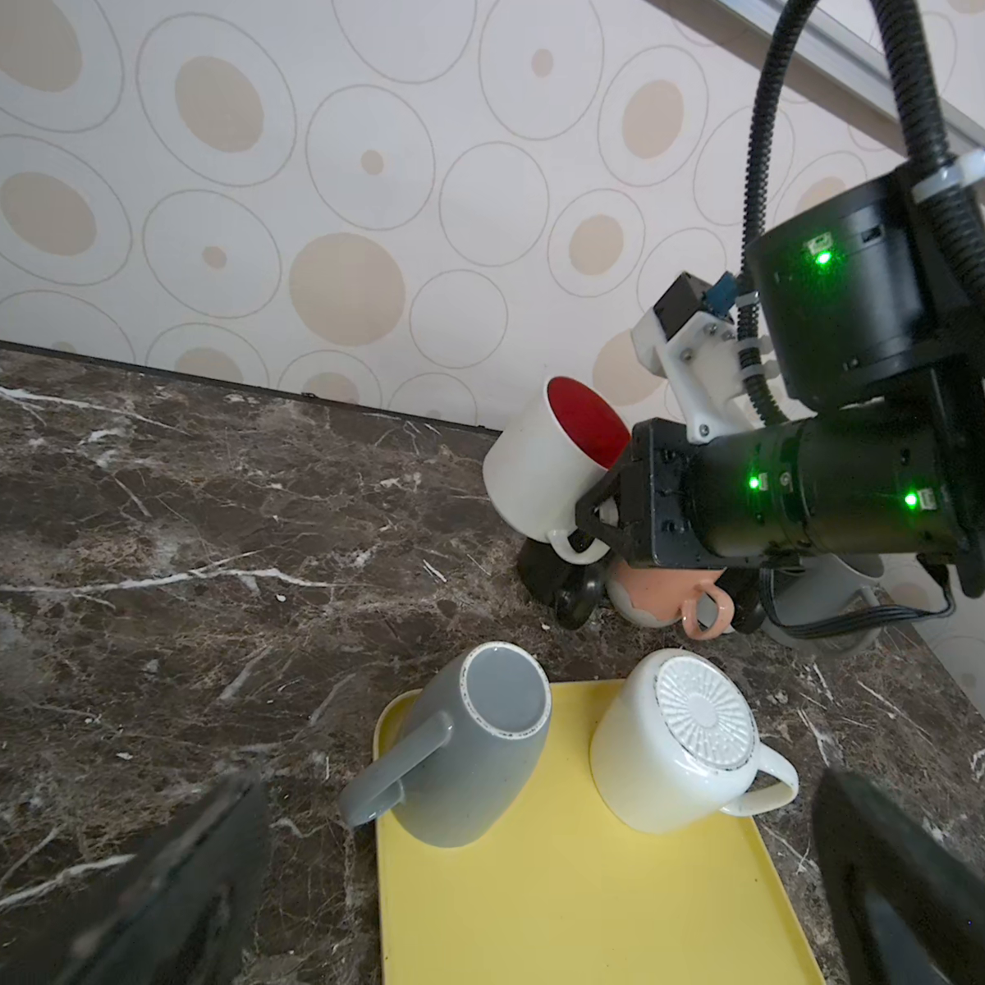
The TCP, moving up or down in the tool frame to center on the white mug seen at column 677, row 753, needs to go 18.6 cm down.
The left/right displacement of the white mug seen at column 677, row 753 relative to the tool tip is 8.2 cm right.
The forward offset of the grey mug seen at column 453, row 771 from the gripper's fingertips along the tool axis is 13.1 cm.
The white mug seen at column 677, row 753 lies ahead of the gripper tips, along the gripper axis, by 16.4 cm.
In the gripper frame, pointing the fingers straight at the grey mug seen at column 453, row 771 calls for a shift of 4.3 cm left and 15.6 cm down.
